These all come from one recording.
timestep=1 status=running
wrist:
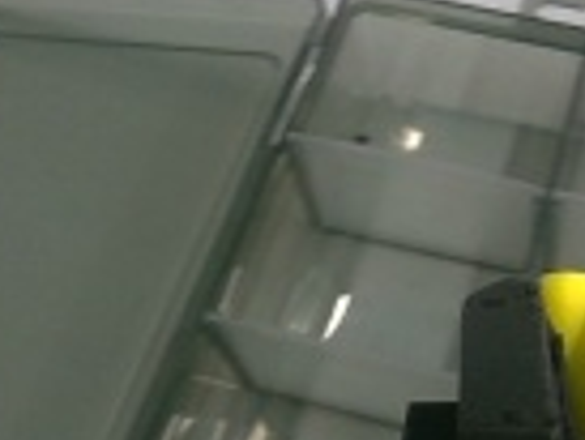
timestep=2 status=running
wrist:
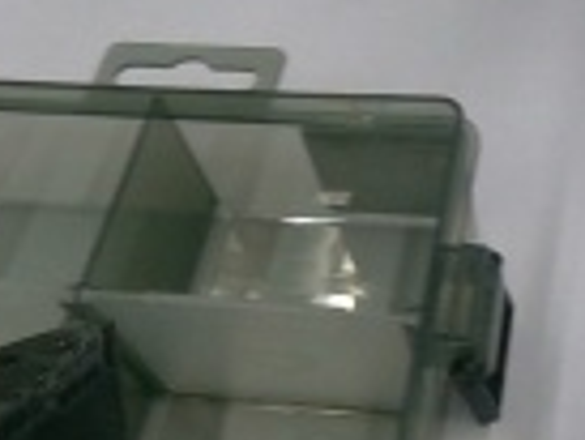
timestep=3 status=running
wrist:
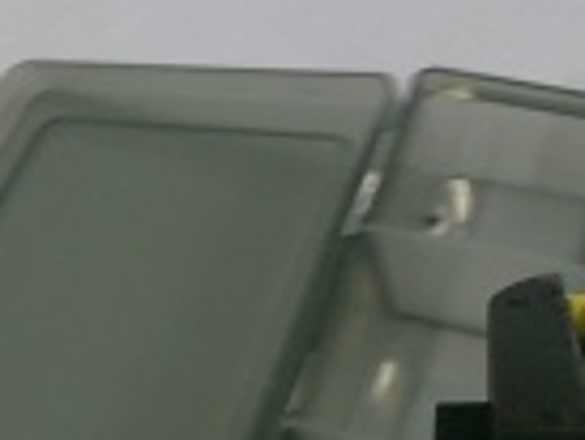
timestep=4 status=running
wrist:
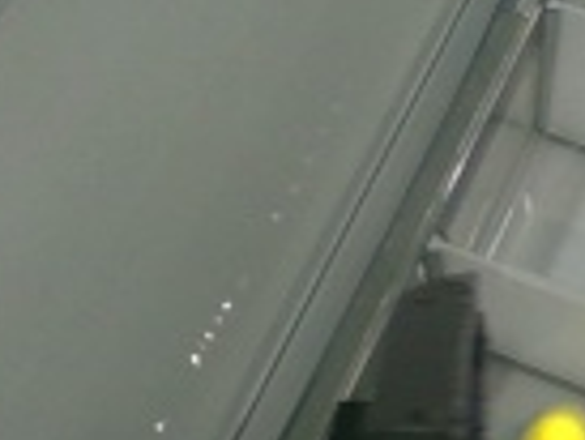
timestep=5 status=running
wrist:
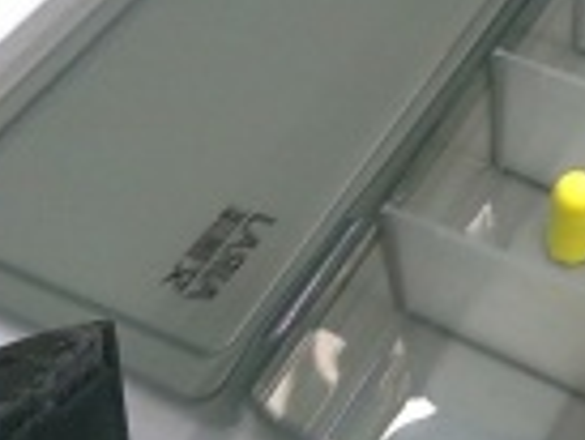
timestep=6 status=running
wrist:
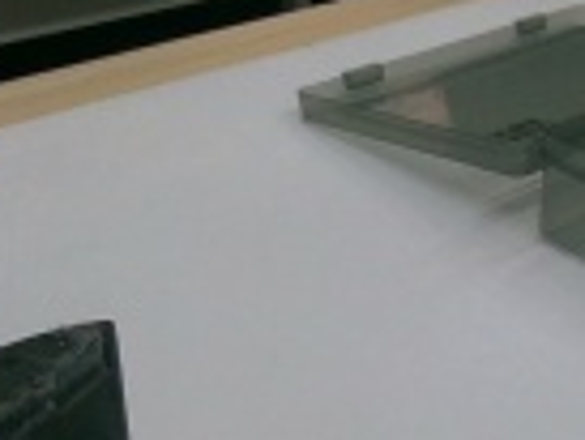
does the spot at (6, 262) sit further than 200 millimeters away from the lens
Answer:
yes
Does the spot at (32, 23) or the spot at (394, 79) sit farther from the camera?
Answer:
I'd go with the spot at (32, 23).
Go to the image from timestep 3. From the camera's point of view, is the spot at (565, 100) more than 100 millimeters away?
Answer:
yes
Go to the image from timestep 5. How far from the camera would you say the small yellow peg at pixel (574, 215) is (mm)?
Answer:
About 206 millimeters.
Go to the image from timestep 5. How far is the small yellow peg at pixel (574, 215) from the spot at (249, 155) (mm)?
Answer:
About 93 millimeters, straight-line.
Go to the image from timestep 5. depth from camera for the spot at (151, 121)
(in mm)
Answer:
The spot at (151, 121) sits about 275 millimeters away.
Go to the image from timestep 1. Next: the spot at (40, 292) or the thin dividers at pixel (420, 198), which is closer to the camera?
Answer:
That would be the thin dividers at pixel (420, 198).
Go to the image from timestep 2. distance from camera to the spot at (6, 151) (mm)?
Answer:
Close to 230 millimeters.
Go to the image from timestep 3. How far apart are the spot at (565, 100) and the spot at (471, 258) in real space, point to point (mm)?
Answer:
That's roughly 50 millimeters.
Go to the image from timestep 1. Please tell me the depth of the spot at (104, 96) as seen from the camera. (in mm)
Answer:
296 millimeters or so.
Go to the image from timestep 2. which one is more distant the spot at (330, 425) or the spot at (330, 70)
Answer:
The spot at (330, 70) is further away.
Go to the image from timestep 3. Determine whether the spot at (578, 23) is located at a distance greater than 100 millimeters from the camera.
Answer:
yes
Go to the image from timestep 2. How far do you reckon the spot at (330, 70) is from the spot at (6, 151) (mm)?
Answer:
I'd say 82 millimeters.
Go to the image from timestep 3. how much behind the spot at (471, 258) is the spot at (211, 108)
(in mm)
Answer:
By about 75 millimeters.
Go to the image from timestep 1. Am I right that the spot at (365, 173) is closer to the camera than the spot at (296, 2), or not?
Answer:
yes
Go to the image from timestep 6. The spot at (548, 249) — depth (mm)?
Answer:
Estimated at 322 millimeters.
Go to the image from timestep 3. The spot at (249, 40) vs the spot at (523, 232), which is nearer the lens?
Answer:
The spot at (523, 232), I think.
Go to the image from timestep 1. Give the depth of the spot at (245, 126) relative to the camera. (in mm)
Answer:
Its depth is about 278 millimeters.
